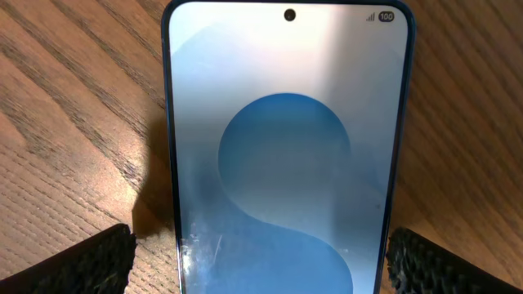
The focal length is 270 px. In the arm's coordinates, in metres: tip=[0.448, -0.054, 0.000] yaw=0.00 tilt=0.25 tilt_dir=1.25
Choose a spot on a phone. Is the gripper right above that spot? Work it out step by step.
Phone: pixel (288, 72)
Where the gripper would land: (260, 241)
Error right in the image ≈ 0.008 m
Error up in the image ≈ 0.058 m
Image right, in the arm's axes = (cos(yaw), sin(yaw)) = (cos(0.00), sin(0.00)) = (1.000, 0.000)
Image up, in the arm's axes = (-sin(yaw), cos(yaw)) = (0.000, 1.000)
Move = error right * image right + error up * image up = 0.008 * (1.000, 0.000) + 0.058 * (0.000, 1.000) = (0.008, 0.058) m
Target = tip + move = (0.448, -0.054) + (0.008, 0.058) = (0.456, 0.004) m
Distance to move = sqrt(0.008^2 + 0.058^2) = 0.059 m
Lined up (within 0.02 m)? 0.059 >= 0.02, so no
